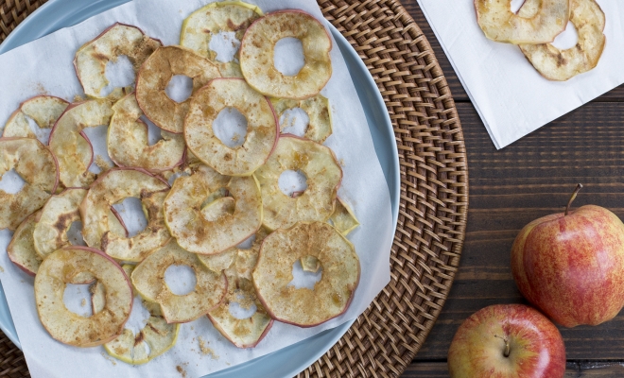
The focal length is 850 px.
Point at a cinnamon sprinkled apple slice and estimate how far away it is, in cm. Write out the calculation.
Pixel: (322, 290)
Endpoints: (262, 303), (352, 244)
Size in pixels = √((352 - 262)² + (303 - 244)²) = 108 px
True size ≈ 6.5 cm
Depth = focal length × true size / size in pixels = 850 × 6.5 / 108 = 51.2 cm
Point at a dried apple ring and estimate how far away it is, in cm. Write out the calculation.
Pixel: (244, 300)
Endpoints: (239, 347), (261, 229)
Size in pixels = √((261 - 239)² + (347 - 229)²) = 120 px
True size ≈ 7.2 cm
Depth = focal length × true size / size in pixels = 850 × 7.2 / 120 = 51.0 cm
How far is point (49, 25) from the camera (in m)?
0.506
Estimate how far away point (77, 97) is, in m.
0.505
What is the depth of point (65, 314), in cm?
49.8
